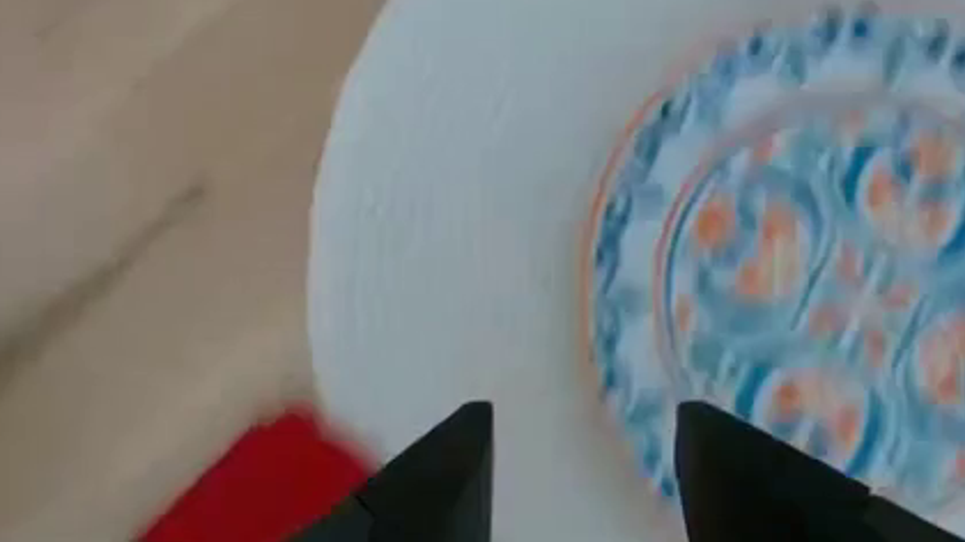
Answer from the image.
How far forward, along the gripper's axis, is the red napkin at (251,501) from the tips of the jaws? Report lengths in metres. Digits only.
0.097
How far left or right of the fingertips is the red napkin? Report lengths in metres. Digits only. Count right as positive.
-0.093
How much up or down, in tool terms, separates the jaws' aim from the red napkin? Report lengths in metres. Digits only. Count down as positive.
0.078
